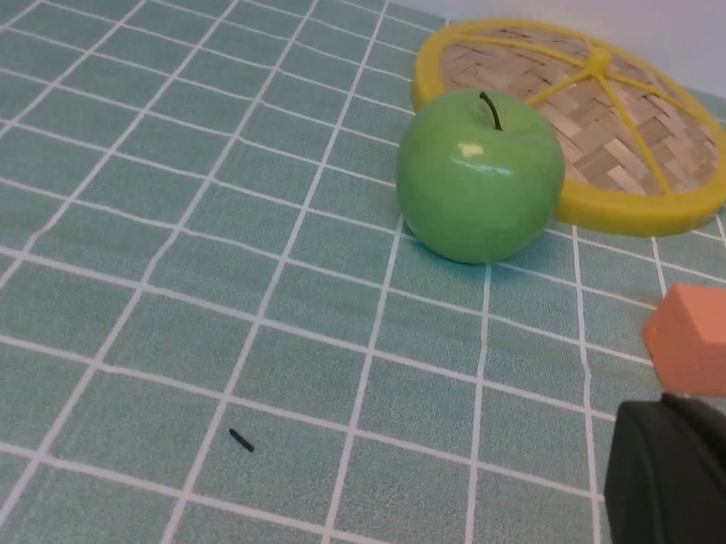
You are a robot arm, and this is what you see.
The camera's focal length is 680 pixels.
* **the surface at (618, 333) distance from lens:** 33.1 centimeters
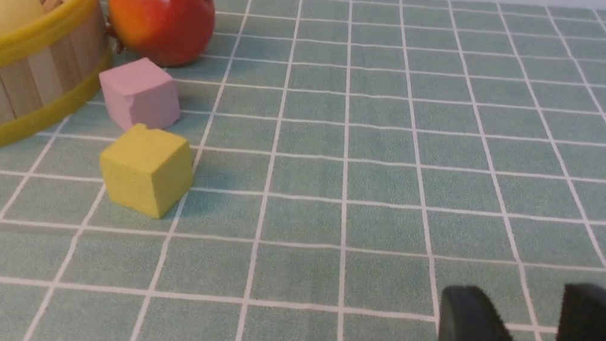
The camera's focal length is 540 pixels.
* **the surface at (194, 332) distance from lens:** 25.6 centimeters
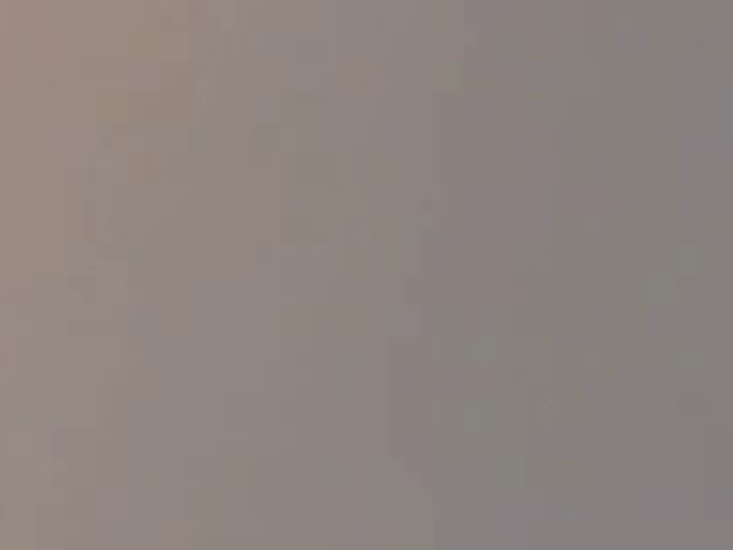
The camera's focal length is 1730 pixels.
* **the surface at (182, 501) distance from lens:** 46.5 centimeters
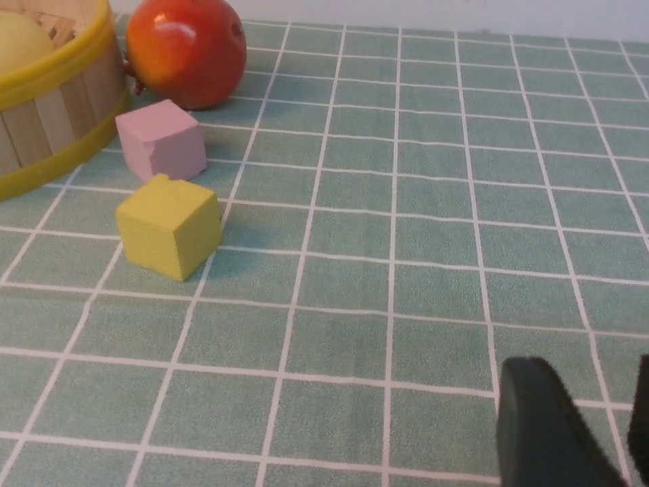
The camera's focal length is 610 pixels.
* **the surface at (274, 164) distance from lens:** 39.3 centimeters
